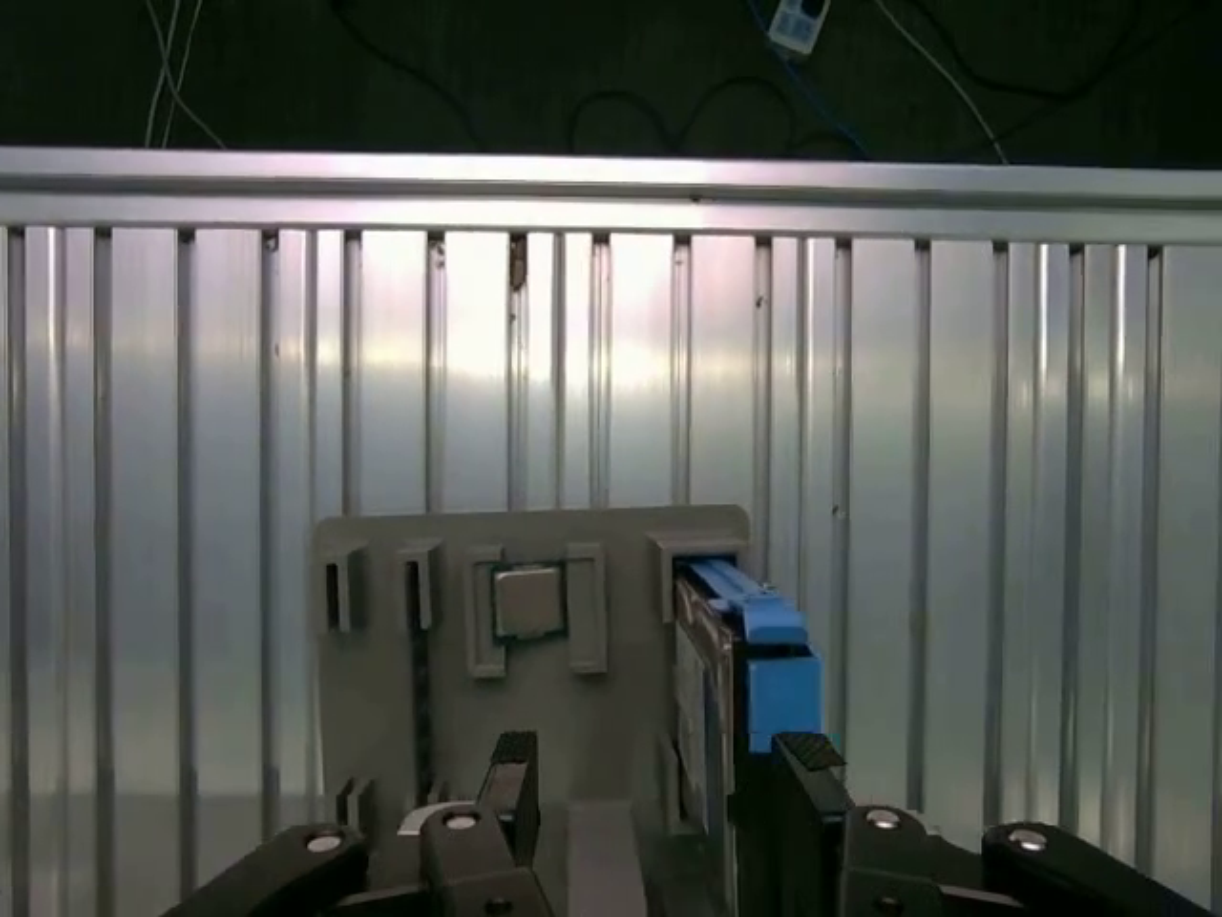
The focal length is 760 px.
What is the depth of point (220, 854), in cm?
36.4
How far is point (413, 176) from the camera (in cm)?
36.2
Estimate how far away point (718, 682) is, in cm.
23.1
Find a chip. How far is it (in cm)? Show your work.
Position in the image: (531, 602)
Endpoints: (527, 566), (530, 639)
Size in pixels = √((530 - 527)² + (639 - 566)²) = 73 px
Real size ≈ 3.4 cm
Distance from the camera = focal length × real size / size in pixels = 760 × 3.4 / 73 = 35.4 cm
